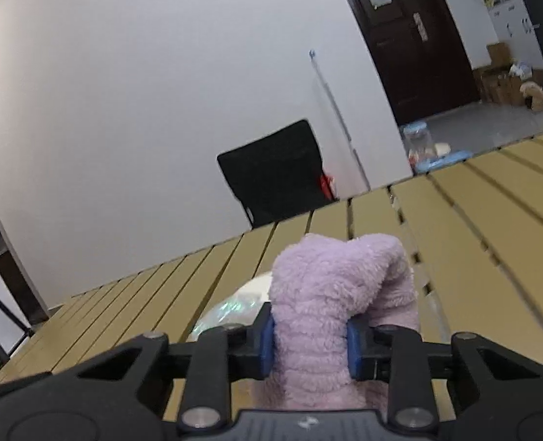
In the real scene, the fuzzy lilac cloth at (333, 303) and pixel (462, 146) are separated by 8.5 feet, point to point.
The camera sees pixel (489, 227) at a depth of 0.9 feet.
Of pixel (166, 25) and the fuzzy lilac cloth at (333, 303), the one sitting further away is pixel (166, 25).
In camera coordinates, pixel (95, 33) has a depth of 5.5 feet.
For pixel (272, 61) versus pixel (462, 146), the deeper object is pixel (462, 146).
The scene depth at pixel (305, 37) is 4.9 feet.
Pixel (305, 37) and pixel (272, 61) sit about 0.6 feet from each other.
